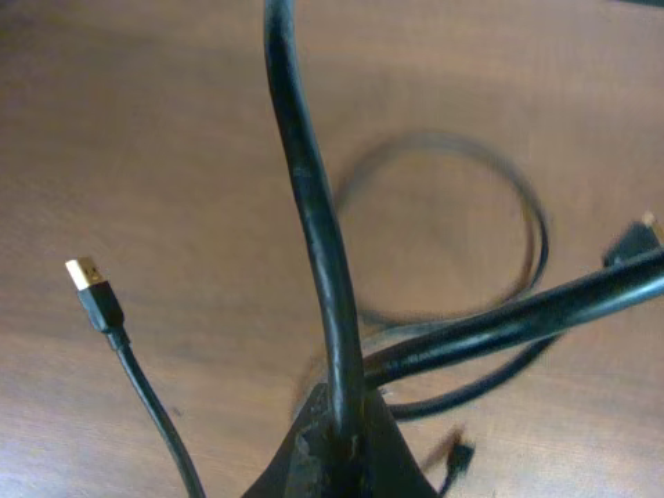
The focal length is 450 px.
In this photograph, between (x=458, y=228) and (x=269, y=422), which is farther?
(x=458, y=228)

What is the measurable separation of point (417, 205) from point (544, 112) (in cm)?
14.6

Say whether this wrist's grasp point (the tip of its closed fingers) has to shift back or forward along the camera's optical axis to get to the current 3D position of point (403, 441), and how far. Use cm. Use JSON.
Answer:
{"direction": "back", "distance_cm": 2.6}

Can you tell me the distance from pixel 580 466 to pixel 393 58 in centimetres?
36.8

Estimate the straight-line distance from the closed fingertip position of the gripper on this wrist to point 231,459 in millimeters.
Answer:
278

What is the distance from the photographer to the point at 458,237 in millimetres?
365

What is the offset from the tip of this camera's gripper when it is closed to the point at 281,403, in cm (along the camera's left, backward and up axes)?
(4.2, -24.5, -8.2)

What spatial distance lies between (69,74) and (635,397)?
0.547 m

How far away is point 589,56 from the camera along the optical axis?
0.400 metres

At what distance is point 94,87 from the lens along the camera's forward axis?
40.9 cm

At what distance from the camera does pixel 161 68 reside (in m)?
0.411

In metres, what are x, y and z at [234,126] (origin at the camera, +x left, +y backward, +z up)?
(0.084, -0.396, 0.107)

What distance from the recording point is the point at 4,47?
42.2 cm

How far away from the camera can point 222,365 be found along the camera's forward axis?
349mm

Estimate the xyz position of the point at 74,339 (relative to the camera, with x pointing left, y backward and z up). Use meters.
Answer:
(0.200, -0.358, -0.071)

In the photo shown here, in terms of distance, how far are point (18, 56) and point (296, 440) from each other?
1.615ft

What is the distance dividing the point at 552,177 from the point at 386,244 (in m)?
0.155

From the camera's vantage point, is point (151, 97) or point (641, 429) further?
point (151, 97)

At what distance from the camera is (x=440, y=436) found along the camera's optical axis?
12.98 inches

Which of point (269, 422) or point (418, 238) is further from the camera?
point (418, 238)

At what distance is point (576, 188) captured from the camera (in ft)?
1.217

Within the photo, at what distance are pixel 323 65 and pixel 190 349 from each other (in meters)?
0.269

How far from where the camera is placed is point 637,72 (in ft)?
1.293

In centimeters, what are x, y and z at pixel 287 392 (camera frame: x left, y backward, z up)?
(3.4, -34.2, -10.8)

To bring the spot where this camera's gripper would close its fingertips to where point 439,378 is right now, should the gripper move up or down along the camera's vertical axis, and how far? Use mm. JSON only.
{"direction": "down", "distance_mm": 65}
